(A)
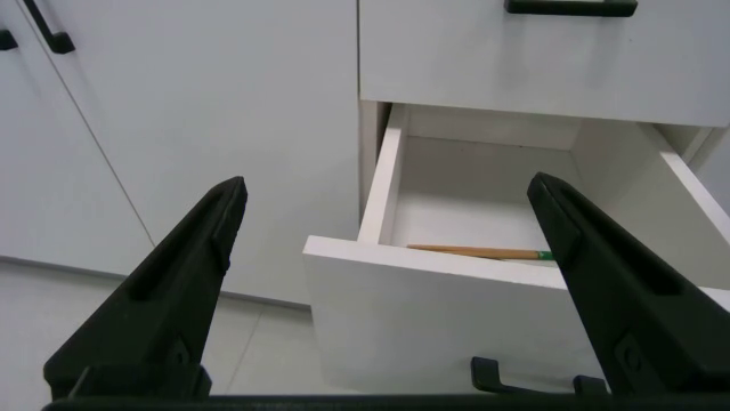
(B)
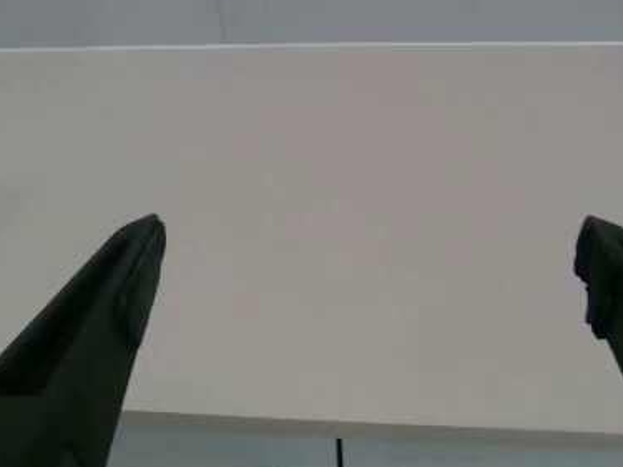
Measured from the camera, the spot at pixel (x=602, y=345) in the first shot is 90 millimetres away.
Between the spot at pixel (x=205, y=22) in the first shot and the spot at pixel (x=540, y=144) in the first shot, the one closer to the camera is the spot at pixel (x=205, y=22) in the first shot.
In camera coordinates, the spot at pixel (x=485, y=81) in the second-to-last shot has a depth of 369 millimetres.
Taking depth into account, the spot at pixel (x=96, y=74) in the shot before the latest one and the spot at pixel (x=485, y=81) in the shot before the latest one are 446 millimetres apart.
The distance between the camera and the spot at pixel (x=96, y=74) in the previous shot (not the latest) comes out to 438 millimetres.
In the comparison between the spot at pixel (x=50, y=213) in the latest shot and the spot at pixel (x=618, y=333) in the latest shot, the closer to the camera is the spot at pixel (x=618, y=333) in the latest shot.
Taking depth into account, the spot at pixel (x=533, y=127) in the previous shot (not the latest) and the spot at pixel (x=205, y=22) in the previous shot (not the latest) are 505 millimetres apart.
